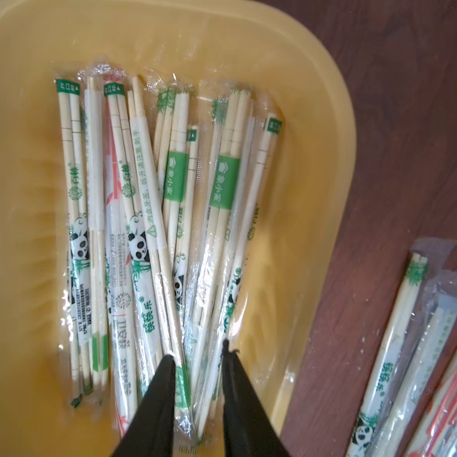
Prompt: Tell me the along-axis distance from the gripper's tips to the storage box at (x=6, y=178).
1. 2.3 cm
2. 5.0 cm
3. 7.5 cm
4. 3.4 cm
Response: 3. 7.5 cm

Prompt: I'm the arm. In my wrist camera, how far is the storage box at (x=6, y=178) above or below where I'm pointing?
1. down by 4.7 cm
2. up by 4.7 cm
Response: 2. up by 4.7 cm

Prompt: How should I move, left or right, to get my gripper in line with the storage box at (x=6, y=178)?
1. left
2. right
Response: 1. left

